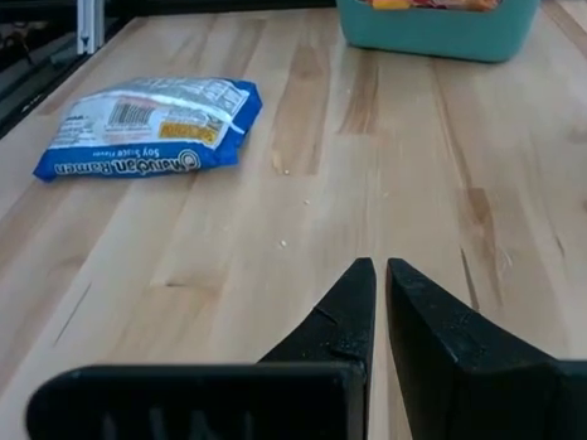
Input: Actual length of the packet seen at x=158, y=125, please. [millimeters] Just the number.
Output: 138
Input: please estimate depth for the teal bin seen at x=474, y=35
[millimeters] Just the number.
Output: 365
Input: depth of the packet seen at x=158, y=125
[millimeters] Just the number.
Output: 283
